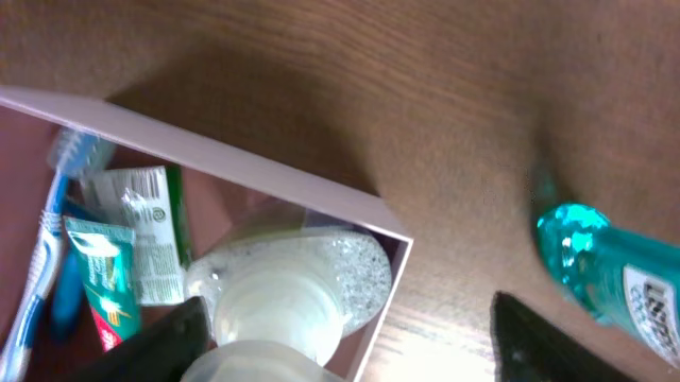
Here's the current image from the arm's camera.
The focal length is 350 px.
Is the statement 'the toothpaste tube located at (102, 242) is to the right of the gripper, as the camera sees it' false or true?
False
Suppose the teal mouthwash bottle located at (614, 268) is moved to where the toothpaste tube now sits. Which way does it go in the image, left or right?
Left
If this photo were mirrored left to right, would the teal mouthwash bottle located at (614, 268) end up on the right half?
No
